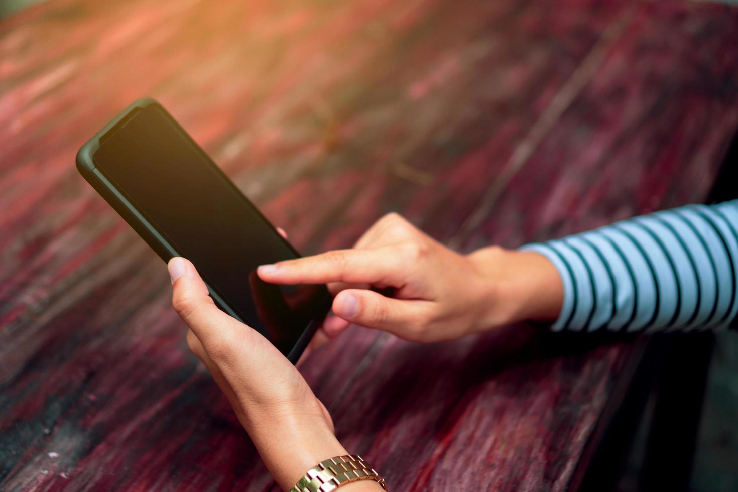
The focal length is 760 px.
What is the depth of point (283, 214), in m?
0.505
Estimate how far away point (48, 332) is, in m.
0.427
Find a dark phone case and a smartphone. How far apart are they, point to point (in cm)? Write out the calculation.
Dark phone case: at (145, 223), depth: about 35.7 cm
Smartphone: at (201, 221), depth: about 39.0 cm
Difference in the image plane: about 1.9 cm
Depth difference = 39.0 - 35.7 = 3.3 cm
Total distance = sqrt(difference in the image plane^2 + depth difference^2) = sqrt(1.9^2 + 3.3^2) = 3.8 cm
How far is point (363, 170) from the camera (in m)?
0.542
